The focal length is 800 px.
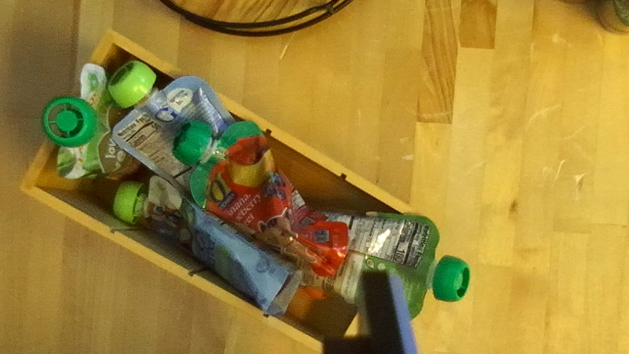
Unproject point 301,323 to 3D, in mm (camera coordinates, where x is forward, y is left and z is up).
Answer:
(626, 10, -115)

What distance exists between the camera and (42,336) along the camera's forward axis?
66.3 centimetres

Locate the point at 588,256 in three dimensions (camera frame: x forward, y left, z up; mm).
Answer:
(633, -216, -63)

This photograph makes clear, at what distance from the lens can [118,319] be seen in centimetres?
65.9

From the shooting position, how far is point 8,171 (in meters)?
0.672

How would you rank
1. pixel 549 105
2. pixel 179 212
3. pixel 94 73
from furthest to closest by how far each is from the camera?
pixel 549 105
pixel 179 212
pixel 94 73

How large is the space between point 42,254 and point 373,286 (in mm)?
588

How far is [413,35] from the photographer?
0.653 m

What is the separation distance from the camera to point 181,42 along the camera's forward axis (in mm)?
667

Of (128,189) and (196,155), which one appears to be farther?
(128,189)

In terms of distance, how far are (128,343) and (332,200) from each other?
0.208 meters

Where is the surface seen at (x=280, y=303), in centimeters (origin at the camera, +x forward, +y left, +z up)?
(56.7, 2.5, -9.0)

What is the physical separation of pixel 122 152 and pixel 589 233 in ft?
1.196

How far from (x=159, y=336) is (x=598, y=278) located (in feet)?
1.170

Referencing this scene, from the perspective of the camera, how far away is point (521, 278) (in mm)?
636

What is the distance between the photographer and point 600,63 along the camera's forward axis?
64.1 cm

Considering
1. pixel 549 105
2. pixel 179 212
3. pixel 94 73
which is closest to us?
pixel 94 73

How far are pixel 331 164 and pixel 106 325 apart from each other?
0.794 feet

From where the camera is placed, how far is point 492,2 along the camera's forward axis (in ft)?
2.132

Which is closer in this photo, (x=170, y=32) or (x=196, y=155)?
(x=196, y=155)

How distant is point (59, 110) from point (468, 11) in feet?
1.081

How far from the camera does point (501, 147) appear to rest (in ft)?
2.110

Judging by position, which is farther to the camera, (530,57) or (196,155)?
(530,57)
